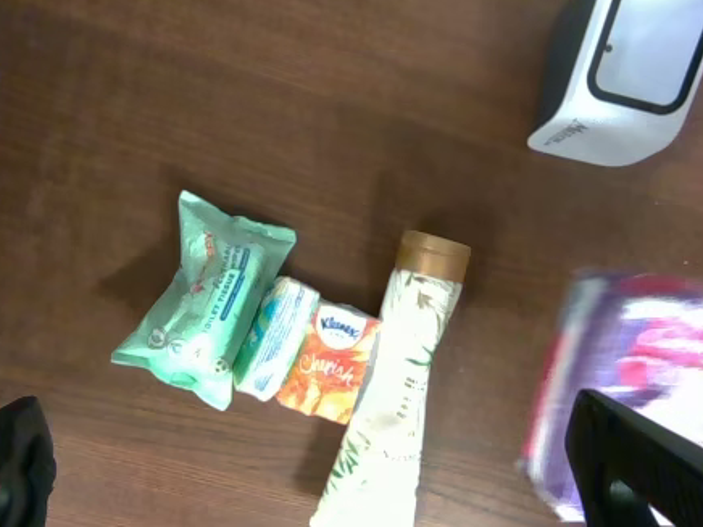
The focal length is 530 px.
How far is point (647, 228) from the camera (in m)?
0.42
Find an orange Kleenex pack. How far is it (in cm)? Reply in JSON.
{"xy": [320, 390], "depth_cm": 34.6}
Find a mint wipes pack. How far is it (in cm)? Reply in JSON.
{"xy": [184, 344], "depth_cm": 32.0}
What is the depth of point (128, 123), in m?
0.37
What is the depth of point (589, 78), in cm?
34.4
